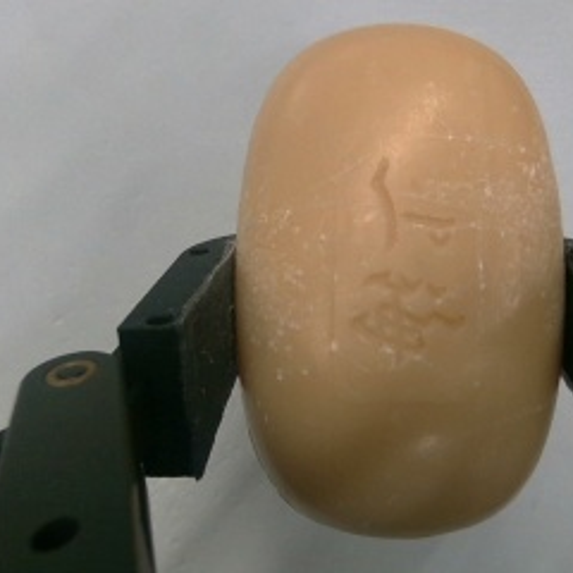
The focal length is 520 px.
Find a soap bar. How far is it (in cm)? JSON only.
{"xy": [399, 235], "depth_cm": 8.1}
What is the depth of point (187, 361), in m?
0.075
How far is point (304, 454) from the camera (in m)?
0.084
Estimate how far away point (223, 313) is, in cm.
9.0
